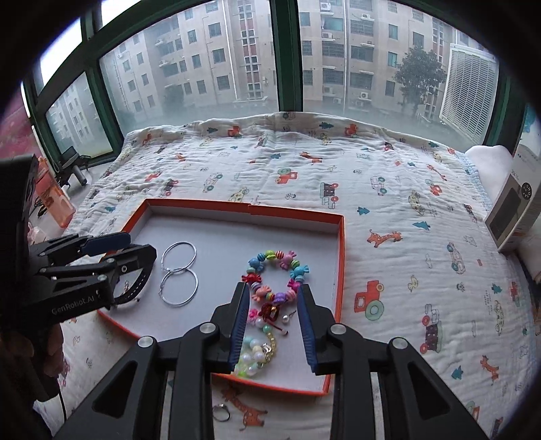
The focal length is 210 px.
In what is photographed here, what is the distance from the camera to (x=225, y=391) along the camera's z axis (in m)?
0.148

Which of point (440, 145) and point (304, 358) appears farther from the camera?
point (440, 145)

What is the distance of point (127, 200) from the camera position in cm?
35.9

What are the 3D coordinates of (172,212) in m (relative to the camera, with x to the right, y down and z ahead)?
(-0.156, -0.034, 0.302)

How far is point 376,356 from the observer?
0.203 feet

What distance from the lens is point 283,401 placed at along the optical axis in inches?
5.50

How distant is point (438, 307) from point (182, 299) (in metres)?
0.298

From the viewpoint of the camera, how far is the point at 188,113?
48.8cm

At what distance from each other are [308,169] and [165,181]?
0.280 meters

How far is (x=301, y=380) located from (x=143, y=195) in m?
0.410

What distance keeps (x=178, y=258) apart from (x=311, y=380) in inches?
8.32

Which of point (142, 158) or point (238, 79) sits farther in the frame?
point (142, 158)

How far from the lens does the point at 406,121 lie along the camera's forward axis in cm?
39.3

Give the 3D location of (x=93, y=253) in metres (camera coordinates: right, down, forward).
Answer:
(-0.183, 0.019, 0.154)

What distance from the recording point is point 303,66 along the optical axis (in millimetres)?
354

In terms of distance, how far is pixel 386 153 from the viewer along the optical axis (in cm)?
36.9

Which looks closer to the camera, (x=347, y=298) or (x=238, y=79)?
(x=347, y=298)
